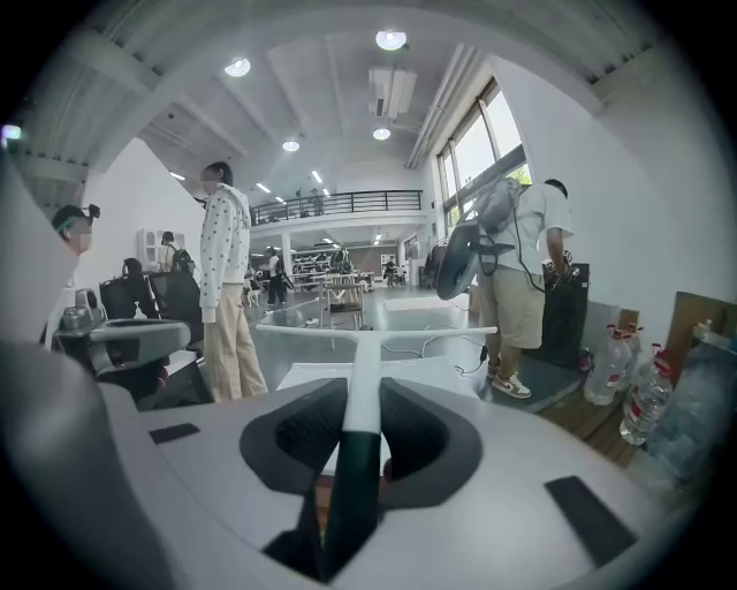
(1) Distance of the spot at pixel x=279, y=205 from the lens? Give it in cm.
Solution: I'd say 588 cm.
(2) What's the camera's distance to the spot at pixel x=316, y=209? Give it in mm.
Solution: The depth is 5863 mm.
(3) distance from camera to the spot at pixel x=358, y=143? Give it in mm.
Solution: The depth is 4935 mm.
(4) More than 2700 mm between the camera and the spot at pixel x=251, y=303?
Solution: Yep.
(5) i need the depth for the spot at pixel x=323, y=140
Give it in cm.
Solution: The camera is 460 cm from the spot at pixel x=323, y=140.
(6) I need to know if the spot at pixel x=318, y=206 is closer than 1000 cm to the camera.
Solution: Yep.
